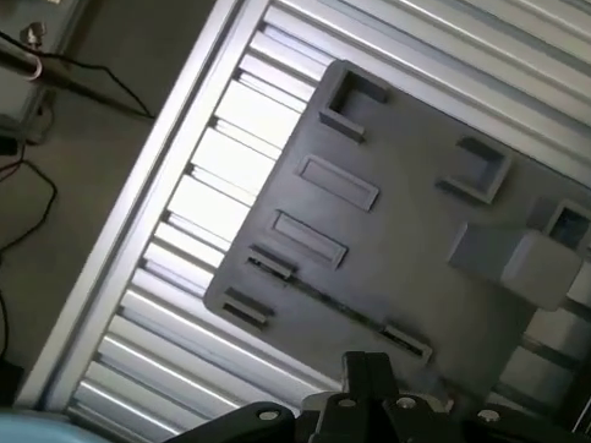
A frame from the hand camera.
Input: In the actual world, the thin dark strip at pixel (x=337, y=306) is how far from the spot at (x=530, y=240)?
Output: about 17 cm
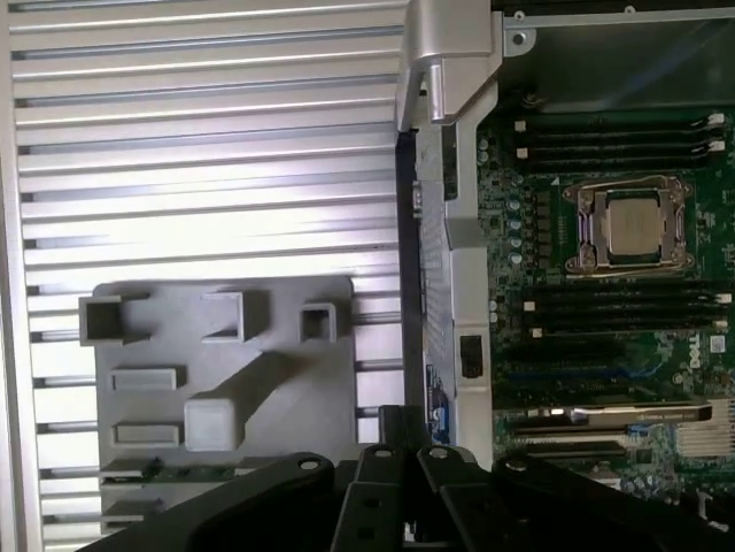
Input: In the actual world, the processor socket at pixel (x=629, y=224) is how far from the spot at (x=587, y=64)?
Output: about 14 cm
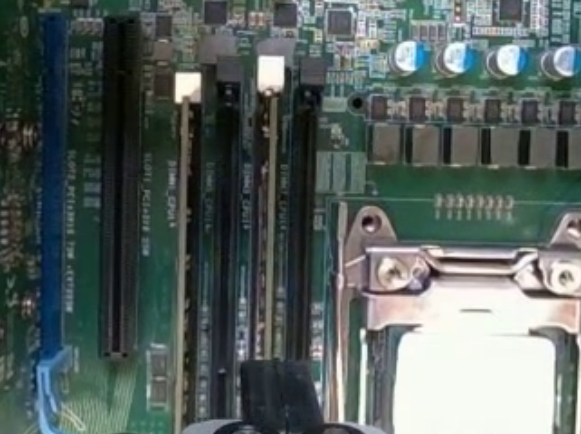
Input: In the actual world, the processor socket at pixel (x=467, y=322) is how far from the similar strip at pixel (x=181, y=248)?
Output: about 8 cm
